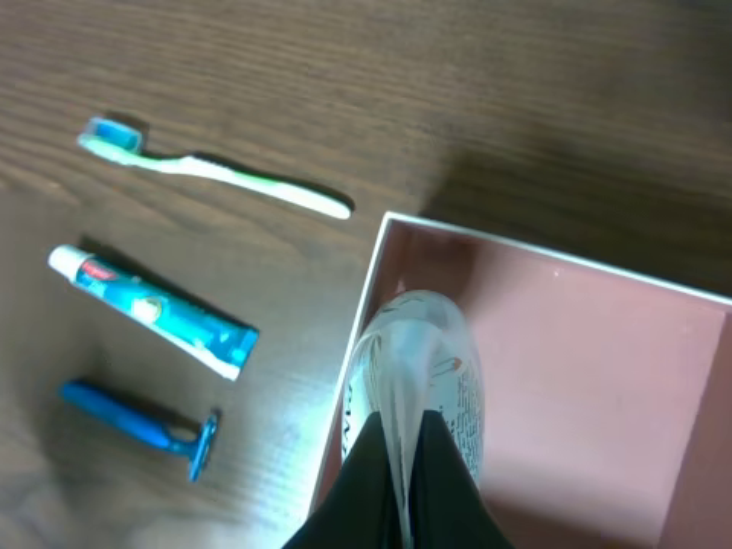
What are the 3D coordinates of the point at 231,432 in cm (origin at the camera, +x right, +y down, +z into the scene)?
(-8.8, 10.4, 33.2)

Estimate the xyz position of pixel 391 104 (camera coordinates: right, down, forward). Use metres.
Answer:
(0.016, -0.106, 0.306)

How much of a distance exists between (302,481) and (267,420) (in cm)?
4.5

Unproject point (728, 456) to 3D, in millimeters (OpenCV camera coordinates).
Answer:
(179, 90, 231)

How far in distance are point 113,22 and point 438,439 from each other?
0.38m

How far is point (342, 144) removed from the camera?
0.31 metres

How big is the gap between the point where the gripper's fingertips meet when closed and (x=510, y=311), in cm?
21.4

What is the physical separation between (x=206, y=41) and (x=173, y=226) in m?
0.12

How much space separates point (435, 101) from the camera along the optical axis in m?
0.30

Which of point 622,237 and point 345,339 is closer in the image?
point 622,237

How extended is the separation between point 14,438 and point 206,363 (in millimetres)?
161

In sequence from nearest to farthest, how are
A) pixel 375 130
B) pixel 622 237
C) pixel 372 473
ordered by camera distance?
pixel 372 473 < pixel 622 237 < pixel 375 130

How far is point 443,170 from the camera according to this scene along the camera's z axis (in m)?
0.30

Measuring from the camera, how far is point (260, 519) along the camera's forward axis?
330 millimetres

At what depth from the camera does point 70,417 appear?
35.8 cm

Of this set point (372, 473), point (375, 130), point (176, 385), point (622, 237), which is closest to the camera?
point (372, 473)

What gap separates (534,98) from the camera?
28.8 centimetres

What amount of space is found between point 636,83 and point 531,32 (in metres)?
0.07

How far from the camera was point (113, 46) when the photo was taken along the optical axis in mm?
345

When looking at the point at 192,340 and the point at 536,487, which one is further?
the point at 192,340

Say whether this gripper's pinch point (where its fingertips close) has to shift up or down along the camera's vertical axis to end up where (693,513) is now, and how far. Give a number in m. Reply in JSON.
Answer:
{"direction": "down", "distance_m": 0.093}

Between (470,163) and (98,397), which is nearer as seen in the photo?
(470,163)

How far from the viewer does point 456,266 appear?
29.8 centimetres

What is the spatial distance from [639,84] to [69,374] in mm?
415

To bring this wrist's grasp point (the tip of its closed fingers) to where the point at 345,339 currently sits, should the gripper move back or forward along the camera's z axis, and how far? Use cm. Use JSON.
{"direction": "forward", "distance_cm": 22.0}

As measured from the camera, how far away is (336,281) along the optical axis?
31.5cm

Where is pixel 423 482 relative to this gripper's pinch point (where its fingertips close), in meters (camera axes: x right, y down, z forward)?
(0.002, -0.005, -0.025)
